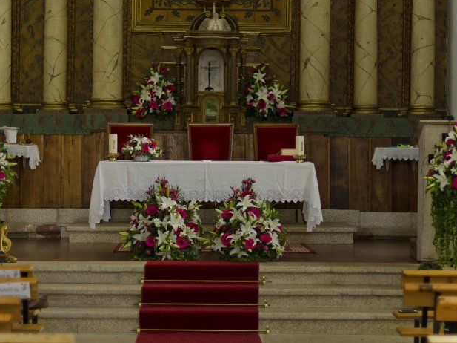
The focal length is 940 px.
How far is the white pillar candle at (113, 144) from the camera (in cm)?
1089.1
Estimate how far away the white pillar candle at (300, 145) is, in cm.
1081.2
